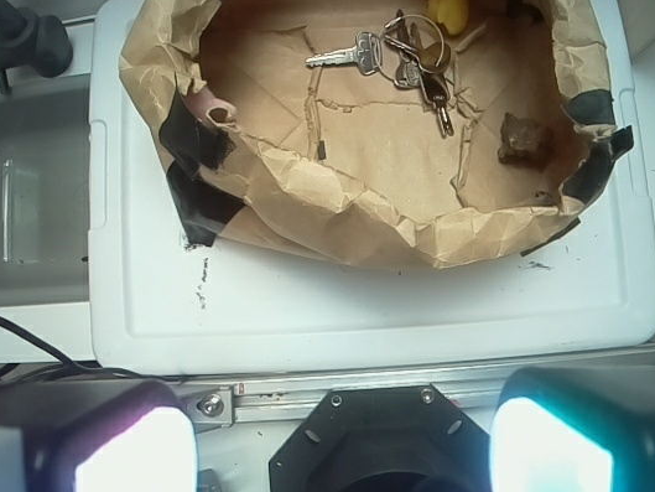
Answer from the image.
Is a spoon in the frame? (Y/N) N
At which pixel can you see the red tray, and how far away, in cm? Not in the image
Seen from the camera, which is farther off, the rock or the surface at [312, 224]? The rock
